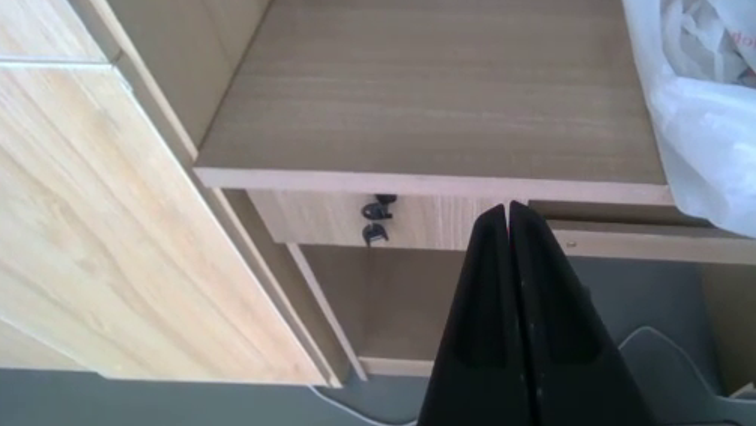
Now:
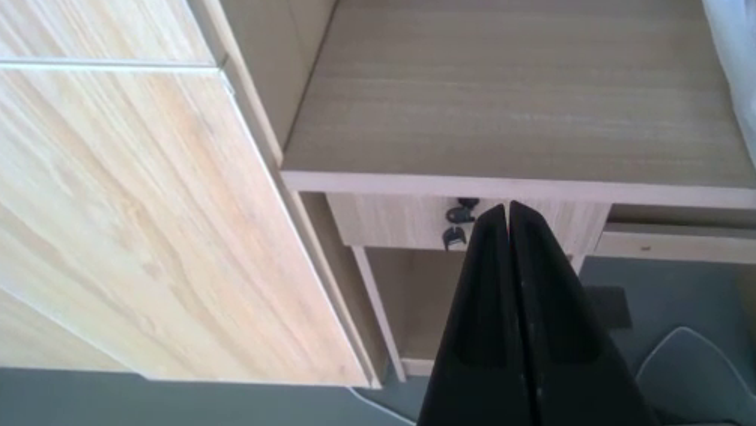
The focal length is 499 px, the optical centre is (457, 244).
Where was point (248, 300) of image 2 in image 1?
[189, 297]
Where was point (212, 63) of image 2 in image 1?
[104, 60]
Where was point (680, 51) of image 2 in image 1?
[604, 49]
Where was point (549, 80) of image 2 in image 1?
[470, 78]
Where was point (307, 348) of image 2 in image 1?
[257, 346]
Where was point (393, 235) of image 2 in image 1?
[319, 232]
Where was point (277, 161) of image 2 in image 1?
[192, 158]
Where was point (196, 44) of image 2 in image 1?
[84, 40]
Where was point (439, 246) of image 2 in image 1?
[362, 242]
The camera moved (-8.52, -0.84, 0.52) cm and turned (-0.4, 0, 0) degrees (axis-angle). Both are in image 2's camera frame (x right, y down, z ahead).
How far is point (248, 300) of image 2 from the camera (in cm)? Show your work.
Same point in image 1: (189, 297)
Lens distortion: small
With the camera's turn undone = (189, 297) rotated by (0.4, 0, 0) degrees = (189, 293)
Disparity in x = 189 - 248 = -59 px
Pixels from centre = 189 - 457 = -268 px
Depth = (focal length × move right - pixels from centre × move ahead) / disparity = (499 × (-8.52) - (-268) × 0.52) / (-59) = (-4251.48 - (-139.36)) / (-59) = -4112.12 / (-59) = 69.7 cm
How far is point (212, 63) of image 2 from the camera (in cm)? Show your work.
Same point in image 1: (104, 60)
Lens distortion: small
With the camera's turn undone = (104, 60) rotated by (0.4, 0, 0) degrees = (103, 56)
Disparity in x = 103 - 212 = -109 px
Pixels from centre = 103 - 457 = -354 px
Depth = (focal length × move right - pixels from centre × move ahead) / disparity = (499 × (-8.52) - (-354) × 0.52) / (-109) = (-4251.48 - (-184.08)) / (-109) = -4067.4 / (-109) = 37.3 cm
